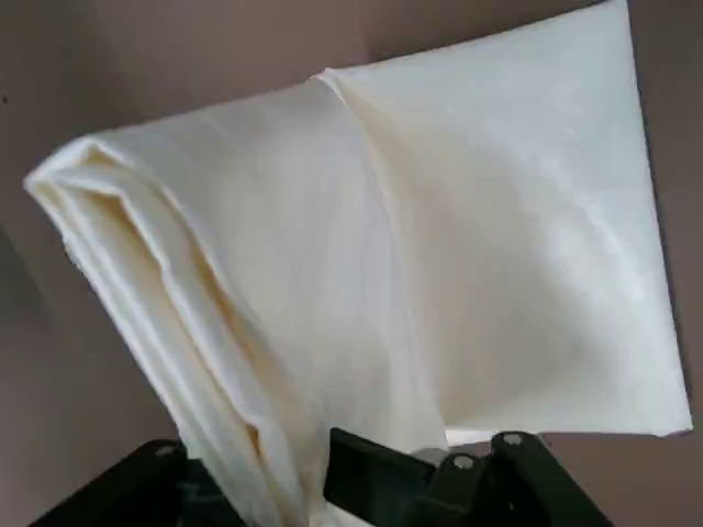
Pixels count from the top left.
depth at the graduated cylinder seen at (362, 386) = not in this picture
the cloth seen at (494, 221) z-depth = 26 centimeters
